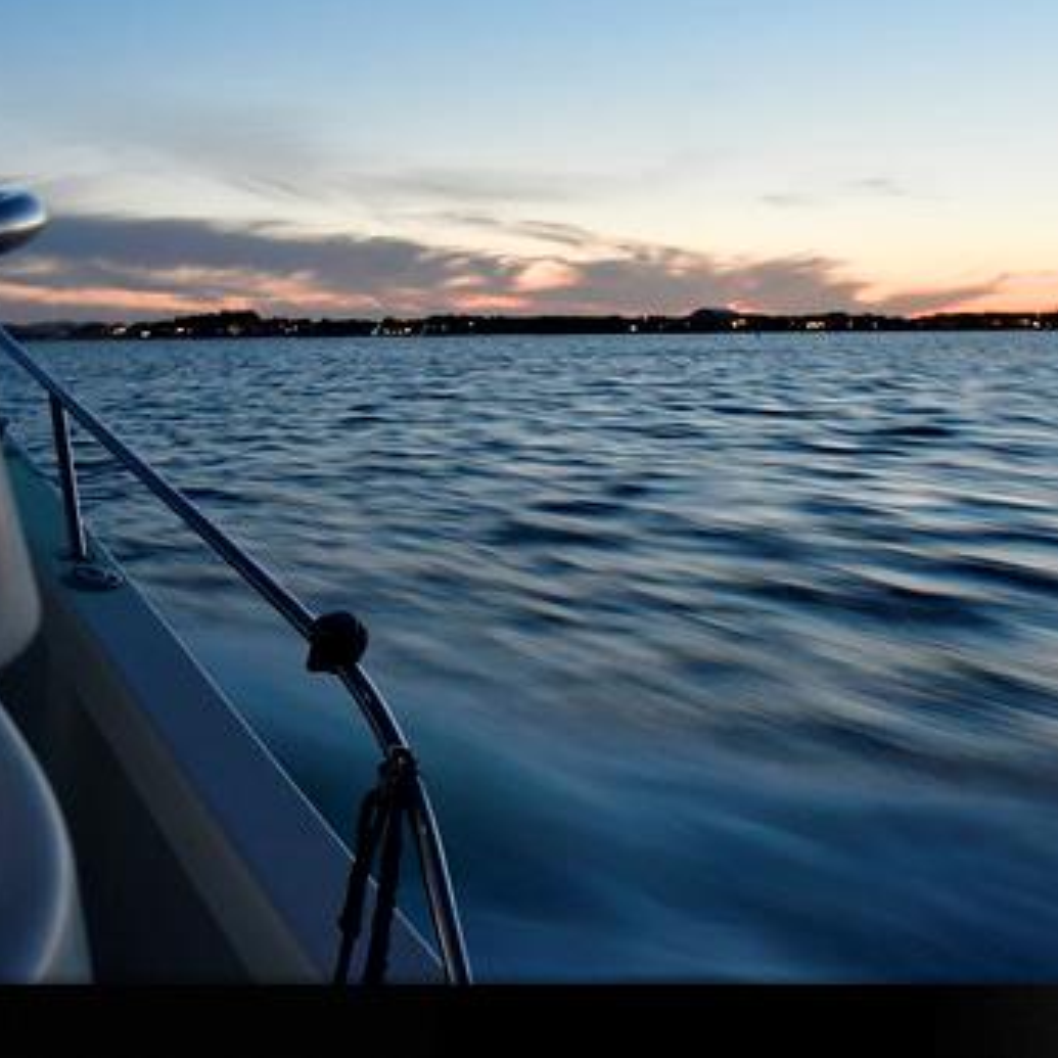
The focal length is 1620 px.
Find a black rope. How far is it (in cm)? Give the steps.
Position in the image: (391, 866)
Edges: (360, 979), (400, 746)
Apparent span = √((400 − 360)² + (979 − 746)²) = 236 px
Physical span ≈ 27.0 cm
Depth = focal length × physical span ÷ apparent span = 1620 × 27.0 ÷ 236 = 185.3 cm
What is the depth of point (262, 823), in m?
2.20
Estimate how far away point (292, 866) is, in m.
2.11
